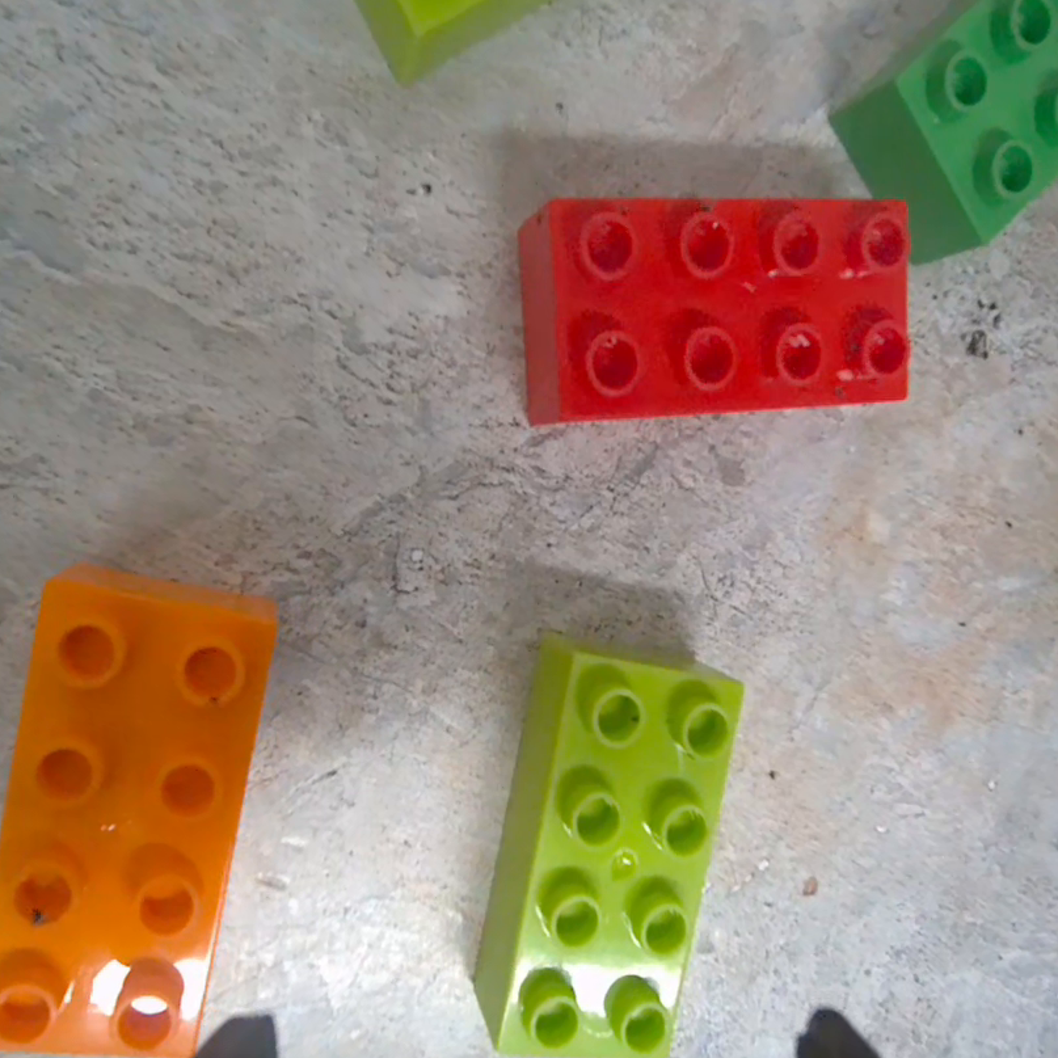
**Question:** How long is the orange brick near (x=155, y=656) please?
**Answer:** The maximum extent of the orange brick near (x=155, y=656) is roughly 0.062 metres.

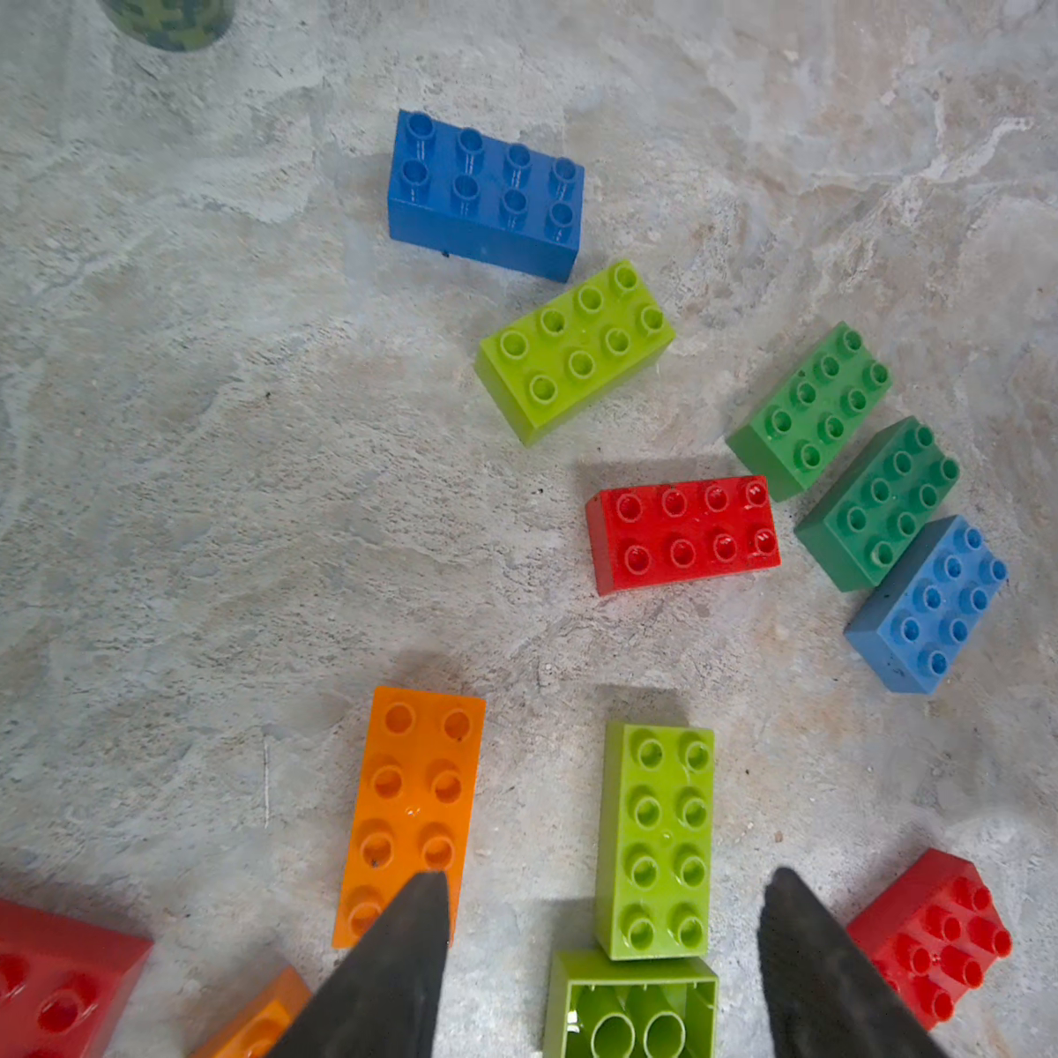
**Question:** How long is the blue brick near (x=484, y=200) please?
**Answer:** The maximum extent of the blue brick near (x=484, y=200) is roughly 0.060 metres.

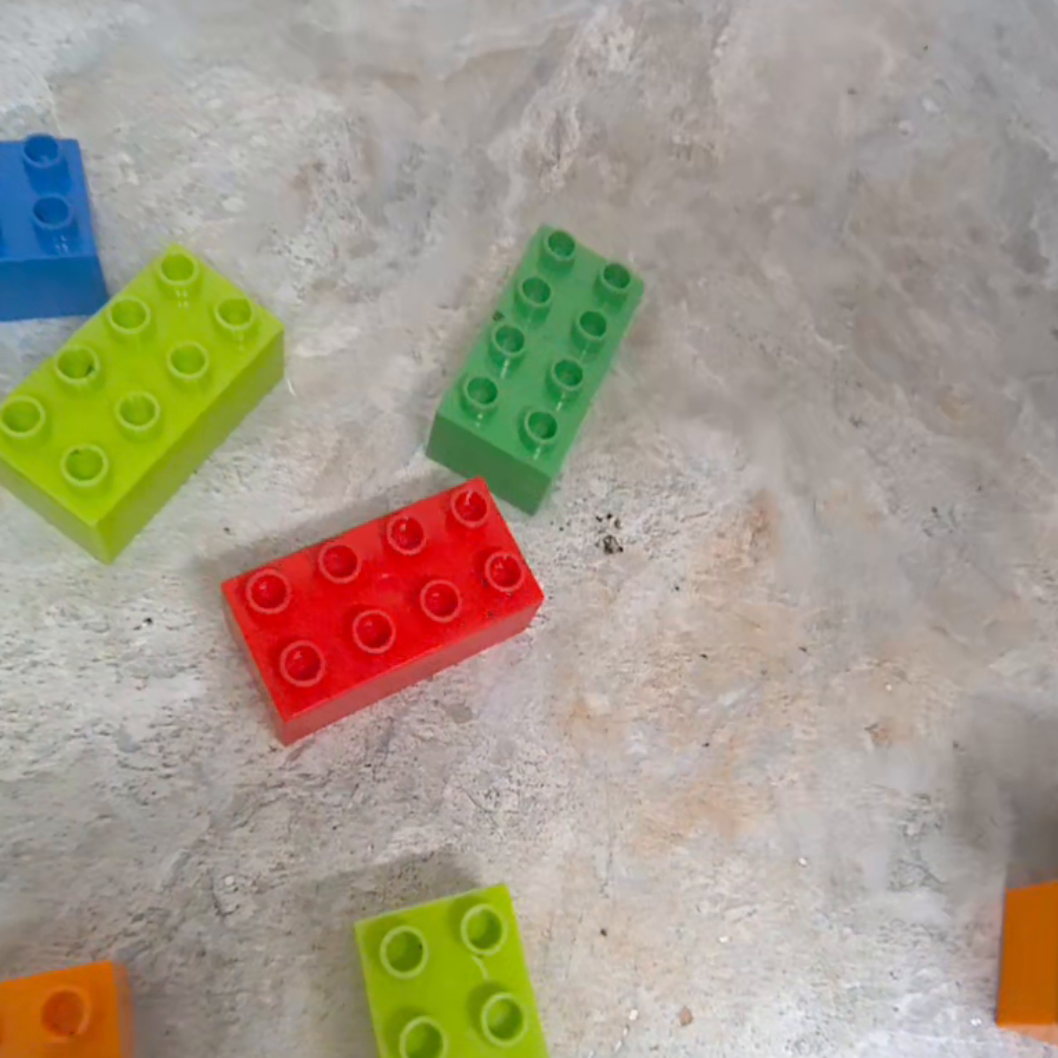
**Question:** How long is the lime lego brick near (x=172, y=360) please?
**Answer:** The maximum extent of the lime lego brick near (x=172, y=360) is roughly 0.062 metres.

